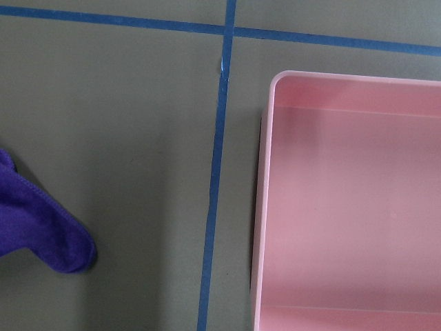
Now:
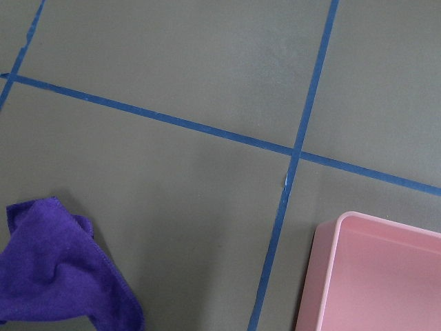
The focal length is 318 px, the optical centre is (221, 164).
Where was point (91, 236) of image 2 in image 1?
[12, 168]
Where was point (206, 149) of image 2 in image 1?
[123, 45]
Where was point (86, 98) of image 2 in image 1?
out of view
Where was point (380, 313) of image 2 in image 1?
[340, 187]
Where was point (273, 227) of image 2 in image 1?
[215, 120]
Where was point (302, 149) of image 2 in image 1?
[234, 25]
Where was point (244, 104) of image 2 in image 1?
out of view
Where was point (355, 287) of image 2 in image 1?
[312, 166]
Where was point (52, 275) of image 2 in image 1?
out of view
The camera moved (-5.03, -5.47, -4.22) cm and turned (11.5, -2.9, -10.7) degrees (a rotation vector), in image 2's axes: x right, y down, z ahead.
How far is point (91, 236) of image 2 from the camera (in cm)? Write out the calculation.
In image 1: (12, 168)
Lens distortion: small
Corrected for the turn = (12, 168) rotated by (-11.5, 2.9, 10.7) degrees = (29, 194)
Parallax in x = 29 − 91 = -62 px
Pixels from centre = 29 − 221 = -192 px
Depth = (focal length × move right − pixels from centre × move ahead) ÷ parallax = (318 × (-5.03) − (-192) × (-4.22)) ÷ (-62) = (-1599.54 − 810.24) ÷ (-62) = -2409.78 ÷ (-62) = 38.9 cm
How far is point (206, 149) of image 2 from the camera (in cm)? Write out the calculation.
In image 1: (123, 45)
Lens distortion: small
Corrected for the turn = (123, 45) rotated by (-11.5, 2.9, 10.7) degrees = (162, 101)
Parallax in y = 101 − 149 = -48 px
Pixels from centre = 101 − 164 = -63 px
Depth = (focal length × move down − pixels from centre × move ahead) ÷ parallax = (318 × (-5.47) − (-63) × (-4.22)) ÷ (-48) = (-1739.46 − 265.86) ÷ (-48) = -2005.32 ÷ (-48) = 41.8 cm
